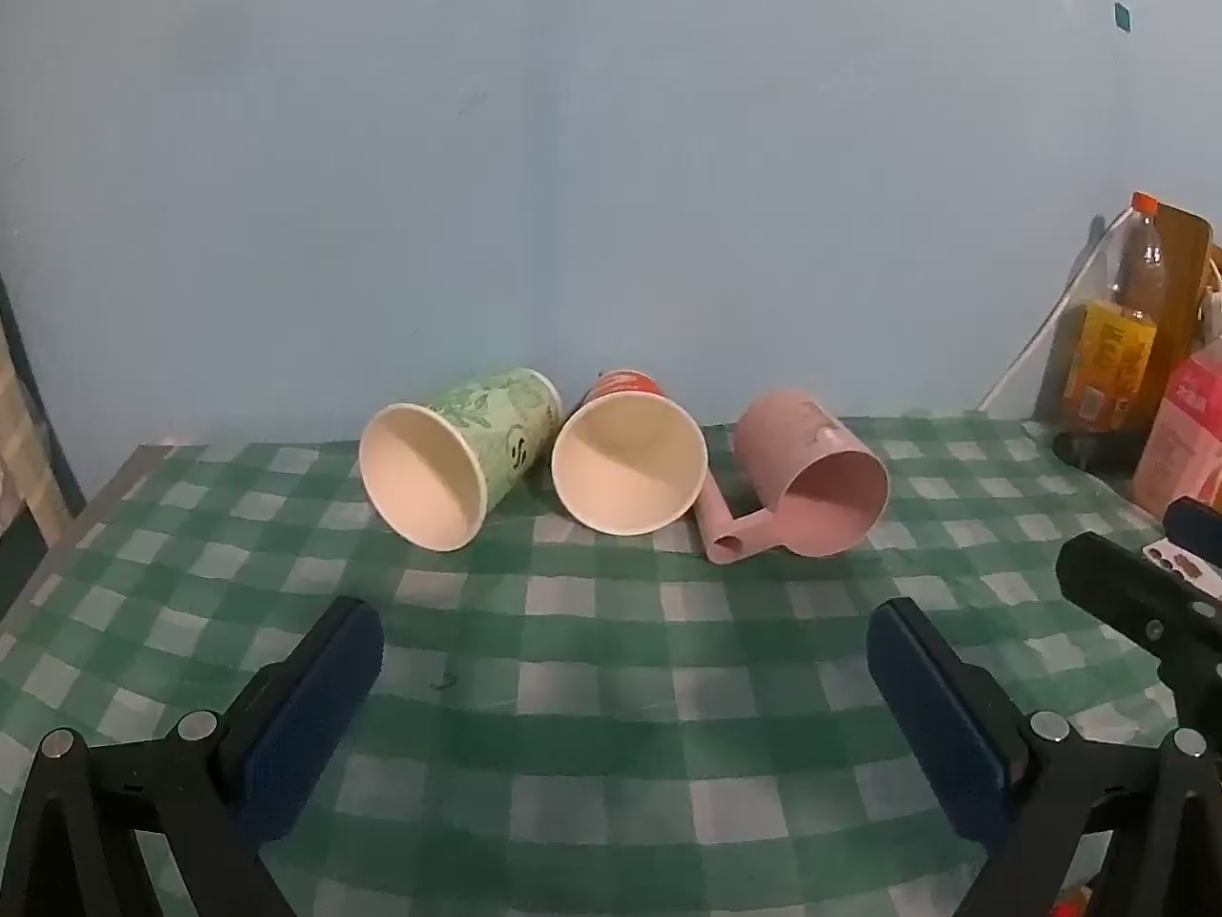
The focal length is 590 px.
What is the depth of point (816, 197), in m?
0.398
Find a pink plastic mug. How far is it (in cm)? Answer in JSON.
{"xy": [792, 434], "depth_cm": 33.5}
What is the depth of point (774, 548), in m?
0.341
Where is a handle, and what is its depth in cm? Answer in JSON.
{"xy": [728, 537], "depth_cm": 32.8}
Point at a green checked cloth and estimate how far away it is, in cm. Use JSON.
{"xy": [622, 782], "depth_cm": 20.2}
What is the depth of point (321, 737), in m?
0.072
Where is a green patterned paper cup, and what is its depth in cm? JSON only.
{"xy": [436, 463], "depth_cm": 36.4}
